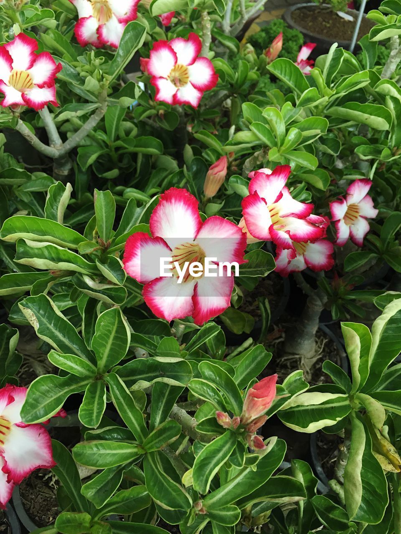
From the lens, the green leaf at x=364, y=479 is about 0.347 meters away.
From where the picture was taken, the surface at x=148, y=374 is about 0.363 meters away.
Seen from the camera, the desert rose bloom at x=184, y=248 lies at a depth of 0.352 meters.
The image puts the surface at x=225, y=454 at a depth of 0.330 meters.
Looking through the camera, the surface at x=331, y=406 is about 0.353 meters away.
